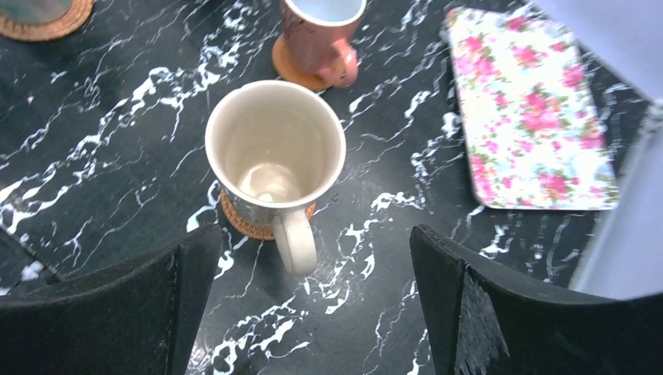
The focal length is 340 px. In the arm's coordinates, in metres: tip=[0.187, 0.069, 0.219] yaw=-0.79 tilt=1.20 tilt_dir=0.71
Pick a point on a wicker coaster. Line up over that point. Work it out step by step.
Wicker coaster: pixel (51, 30)
Going straight down, the gripper lands at: (296, 255)
Offset right in the picture ≈ -0.256 m
Offset up in the picture ≈ 0.248 m
Picture right, in the arm's axes = (cos(yaw), sin(yaw)) = (cos(-0.79), sin(-0.79)) = (0.704, -0.710)
Picture up, in the arm's axes = (-sin(yaw), cos(yaw)) = (0.710, 0.704)
Move = offset right × picture right + offset up × picture up = -0.256 × (0.704, -0.710) + 0.248 × (0.710, 0.704) = (-0.004, 0.356) m
Goal = tip + move = (0.187, 0.069) + (-0.004, 0.356) = (0.183, 0.425) m
Distance to move = √((-0.004)² + 0.356²) = 0.356 m
Lined up before moving (within 0.02 m)? 0.356 ≥ 0.02, so no
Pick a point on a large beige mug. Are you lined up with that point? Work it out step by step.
Large beige mug: pixel (274, 137)
Going straight down, the gripper lands at: (296, 255)
Offset right in the picture ≈ -0.017 m
Offset up in the picture ≈ 0.104 m
Picture right, in the arm's axes = (cos(yaw), sin(yaw)) = (cos(-0.79), sin(-0.79)) = (0.704, -0.710)
Picture up, in the arm's axes = (-sin(yaw), cos(yaw)) = (0.710, 0.704)
Move = offset right × picture right + offset up × picture up = -0.017 × (0.704, -0.710) + 0.104 × (0.710, 0.704) = (0.062, 0.085) m
Goal = tip + move = (0.187, 0.069) + (0.062, 0.085) = (0.249, 0.154) m
Distance to move = √(0.062² + 0.085²) = 0.105 m
Lined up (within 0.02 m)? 0.105 ≥ 0.02, so no
